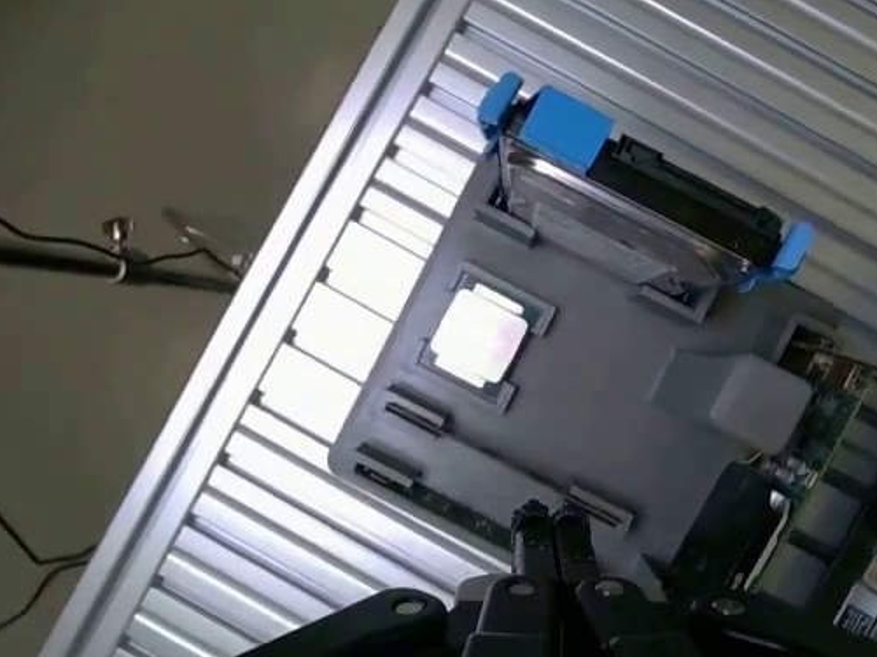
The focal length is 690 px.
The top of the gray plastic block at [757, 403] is 0.14 m above the table.
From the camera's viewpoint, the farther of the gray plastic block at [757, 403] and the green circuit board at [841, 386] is the green circuit board.
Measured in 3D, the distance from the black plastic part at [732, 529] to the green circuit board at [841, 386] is 0.08 m.
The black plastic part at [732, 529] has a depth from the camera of 0.32 m.
